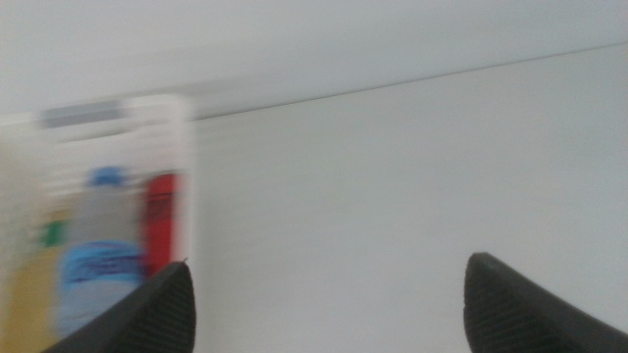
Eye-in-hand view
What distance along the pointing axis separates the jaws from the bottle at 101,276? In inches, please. About 8 inches.
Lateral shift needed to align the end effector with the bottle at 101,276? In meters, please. 0.17 meters to the left.
